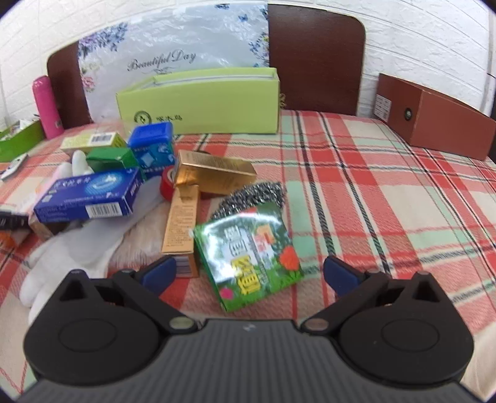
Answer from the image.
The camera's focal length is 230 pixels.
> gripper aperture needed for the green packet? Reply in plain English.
2.4 inches, roughly.
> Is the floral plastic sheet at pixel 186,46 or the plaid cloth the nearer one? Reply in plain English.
That's the plaid cloth.
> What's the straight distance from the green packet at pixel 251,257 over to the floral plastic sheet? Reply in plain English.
Straight line: 18.3 inches.
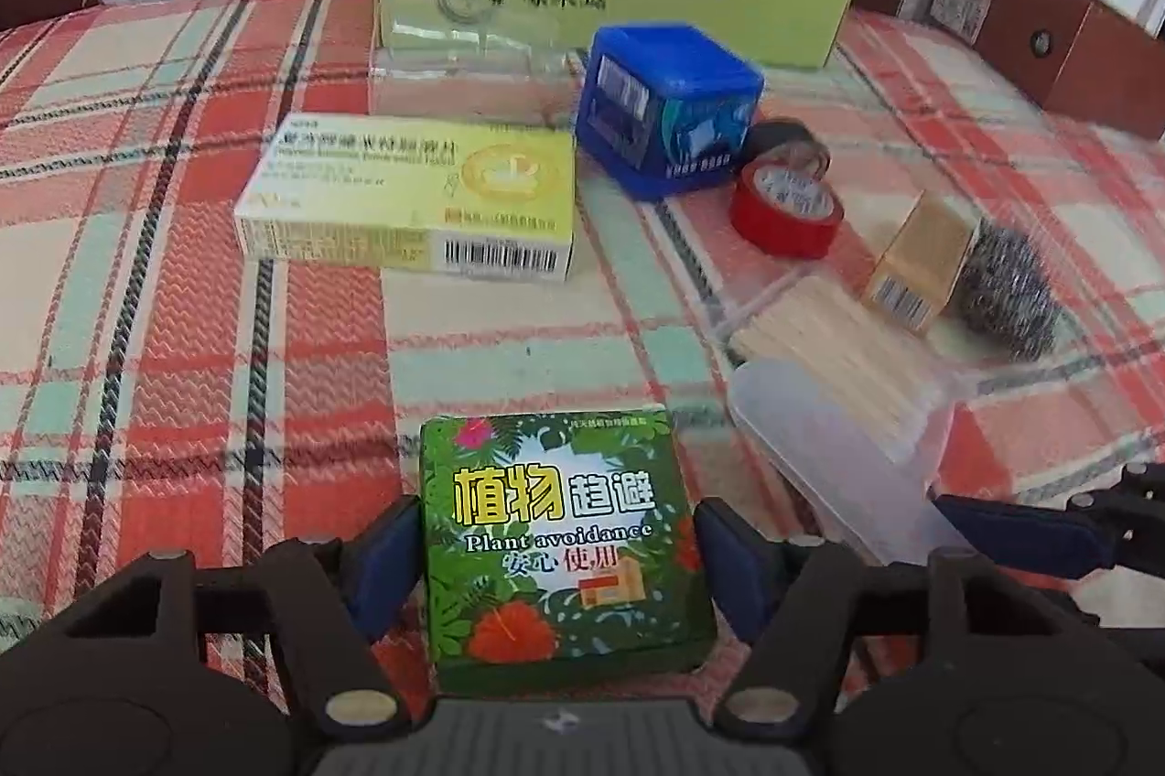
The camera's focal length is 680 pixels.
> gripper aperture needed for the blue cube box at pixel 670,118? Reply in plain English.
2.8 inches, roughly.
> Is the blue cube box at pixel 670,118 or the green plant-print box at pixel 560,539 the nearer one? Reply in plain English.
That's the green plant-print box.
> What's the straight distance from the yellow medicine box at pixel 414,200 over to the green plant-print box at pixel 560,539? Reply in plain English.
Straight line: 5.3 inches.
